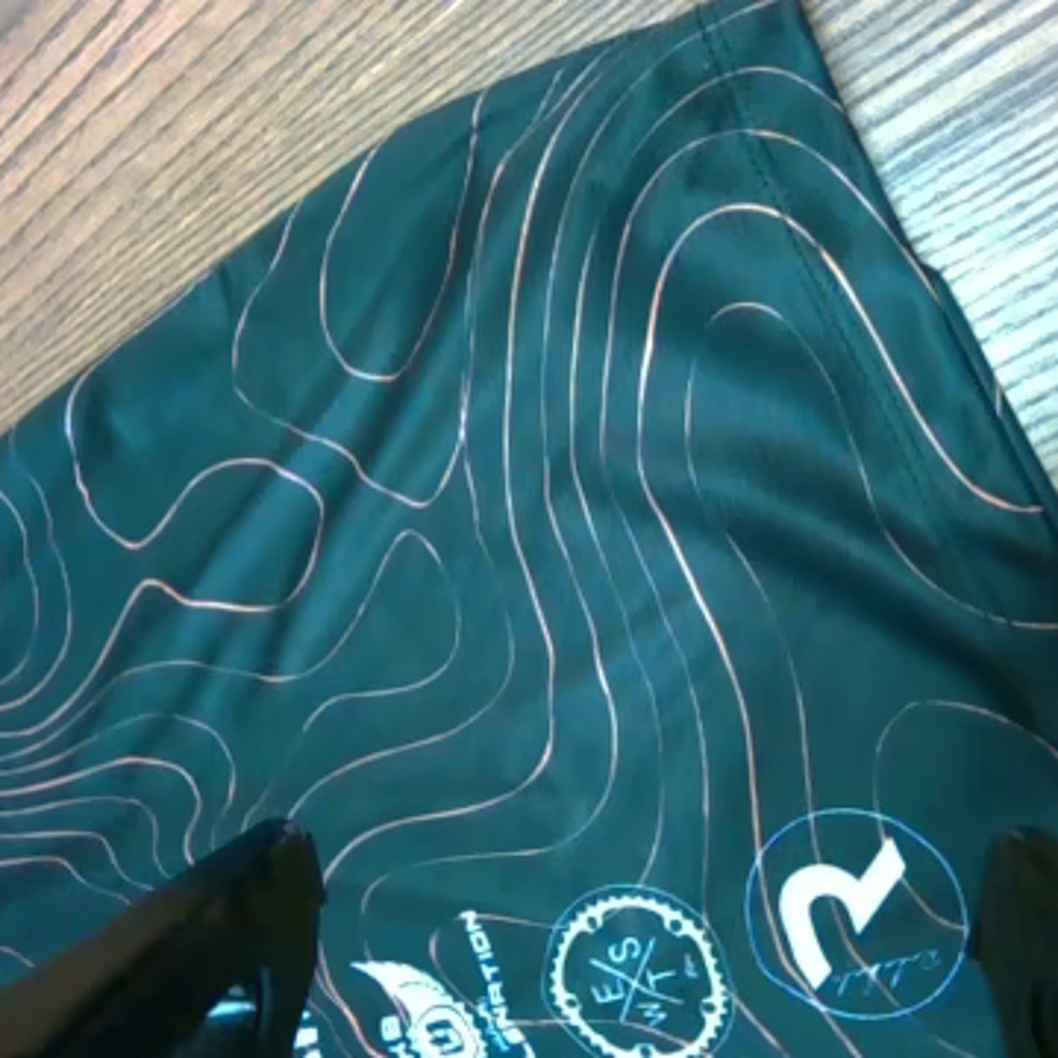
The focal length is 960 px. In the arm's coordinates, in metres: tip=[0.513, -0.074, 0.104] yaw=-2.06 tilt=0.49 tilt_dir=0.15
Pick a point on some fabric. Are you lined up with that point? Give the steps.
Fabric: at (527, 559)
Where the gripper would land: (805, 676)
Offset right in the picture ≈ -0.064 m
Offset up in the picture ≈ 0.022 m
Picture right, in the arm's axes = (cos(yaw), sin(yaw)) = (cos(-2.06), sin(-2.06)) = (-0.470, -0.883)
Picture up, in the arm's axes = (-sin(yaw), cos(yaw)) = (0.883, -0.470)
Move = offset right · picture right + offset up · picture up = -0.064 · (-0.470, -0.883) + 0.022 · (0.883, -0.470) = (0.050, 0.046) m
Goal = tip + move = (0.513, -0.074) + (0.050, 0.046) = (0.563, -0.028) m
Length of the move = √(0.050² + 0.046²) = 0.068 m
Lined up (within 0.02 m)? 0.068 ≥ 0.02, so no
